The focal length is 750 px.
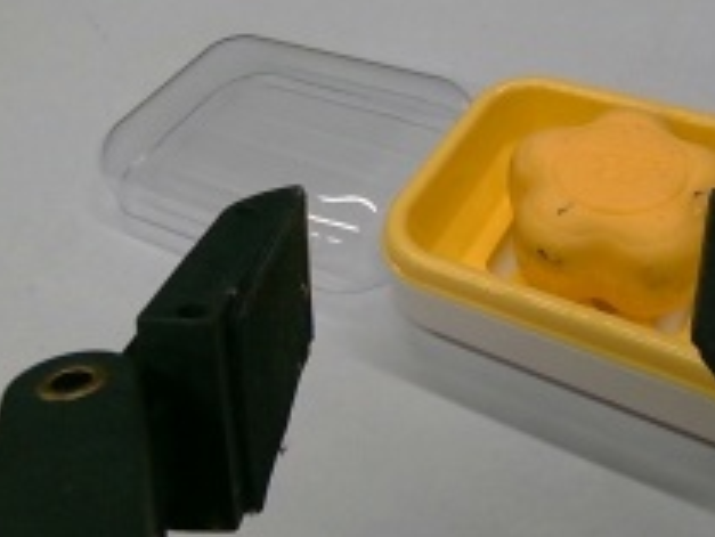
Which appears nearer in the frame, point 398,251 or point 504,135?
point 398,251

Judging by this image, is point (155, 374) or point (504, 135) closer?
point (155, 374)

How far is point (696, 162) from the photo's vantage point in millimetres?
194

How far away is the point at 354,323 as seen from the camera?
0.781ft

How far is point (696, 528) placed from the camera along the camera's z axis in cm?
17.7

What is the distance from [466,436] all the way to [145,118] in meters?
0.204

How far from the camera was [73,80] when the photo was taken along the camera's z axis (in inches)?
14.36

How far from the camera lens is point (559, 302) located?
0.601 ft

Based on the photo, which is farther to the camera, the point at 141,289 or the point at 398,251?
the point at 141,289

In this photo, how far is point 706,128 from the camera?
0.214 meters

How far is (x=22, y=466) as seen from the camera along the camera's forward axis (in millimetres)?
60

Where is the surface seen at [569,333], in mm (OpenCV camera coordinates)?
(53, 16, 183)

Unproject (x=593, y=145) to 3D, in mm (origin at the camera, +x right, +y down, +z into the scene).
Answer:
(67, -35, 203)

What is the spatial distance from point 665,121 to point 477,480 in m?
0.122

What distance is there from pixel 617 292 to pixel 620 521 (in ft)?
0.186

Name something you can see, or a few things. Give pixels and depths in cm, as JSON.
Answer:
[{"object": "lid", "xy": [244, 141], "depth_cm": 30.9}, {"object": "soap dish", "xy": [436, 217], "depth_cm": 22.6}]

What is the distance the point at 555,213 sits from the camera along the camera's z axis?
0.190 m

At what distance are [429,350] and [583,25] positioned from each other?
18.0 cm
